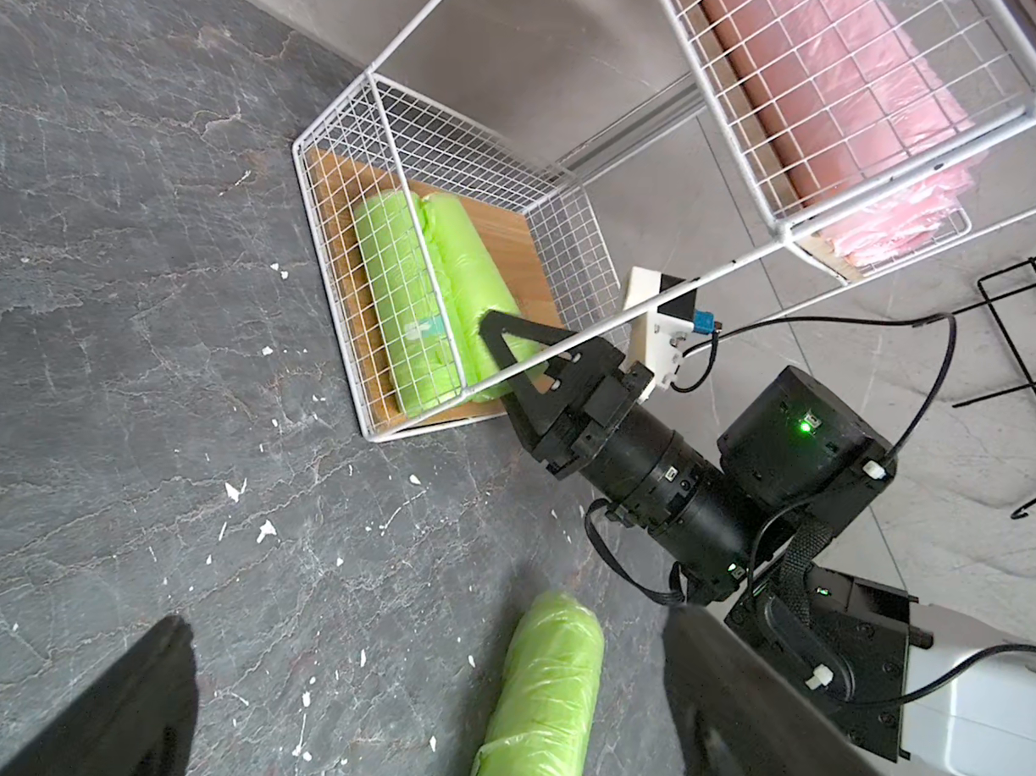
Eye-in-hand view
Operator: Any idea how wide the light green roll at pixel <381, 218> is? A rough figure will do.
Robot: 4 cm.
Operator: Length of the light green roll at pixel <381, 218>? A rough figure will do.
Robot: 13 cm.
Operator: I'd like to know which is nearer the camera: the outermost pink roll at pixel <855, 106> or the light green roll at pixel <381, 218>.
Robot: The outermost pink roll.
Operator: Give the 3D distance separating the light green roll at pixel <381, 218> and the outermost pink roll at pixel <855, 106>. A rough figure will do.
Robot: 24 cm.
